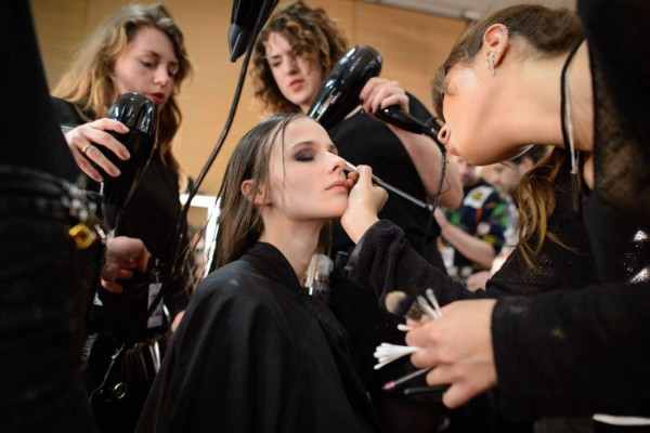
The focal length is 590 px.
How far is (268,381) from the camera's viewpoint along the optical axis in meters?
0.98

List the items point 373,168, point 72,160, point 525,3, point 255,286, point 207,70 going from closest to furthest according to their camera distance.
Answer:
point 72,160
point 525,3
point 255,286
point 373,168
point 207,70

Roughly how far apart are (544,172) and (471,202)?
1.93m

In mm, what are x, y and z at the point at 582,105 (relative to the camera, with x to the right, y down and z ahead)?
(299, -129, 683)

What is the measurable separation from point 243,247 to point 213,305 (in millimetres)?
281

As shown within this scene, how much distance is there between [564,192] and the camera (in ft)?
3.01

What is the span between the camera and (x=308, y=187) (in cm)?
123

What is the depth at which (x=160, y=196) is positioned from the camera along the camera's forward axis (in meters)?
1.47

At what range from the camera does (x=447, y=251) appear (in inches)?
109

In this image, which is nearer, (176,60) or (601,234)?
(601,234)

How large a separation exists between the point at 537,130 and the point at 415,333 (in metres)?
0.33

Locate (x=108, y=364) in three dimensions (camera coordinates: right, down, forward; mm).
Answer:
(-427, 292, 1159)

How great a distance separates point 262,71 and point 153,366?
0.93 m

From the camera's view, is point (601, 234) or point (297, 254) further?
point (297, 254)

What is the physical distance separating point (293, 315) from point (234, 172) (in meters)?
0.38

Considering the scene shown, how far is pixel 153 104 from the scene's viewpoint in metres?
1.06

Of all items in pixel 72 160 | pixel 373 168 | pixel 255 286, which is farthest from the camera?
pixel 373 168

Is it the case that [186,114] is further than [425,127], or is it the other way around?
[186,114]

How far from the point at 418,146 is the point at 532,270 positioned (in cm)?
54

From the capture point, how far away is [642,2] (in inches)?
21.0

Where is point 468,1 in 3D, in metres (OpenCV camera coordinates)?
(0.92, -1.38, 3.76)

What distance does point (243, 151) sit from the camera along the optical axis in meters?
1.34

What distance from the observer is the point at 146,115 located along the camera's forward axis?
1.03 meters
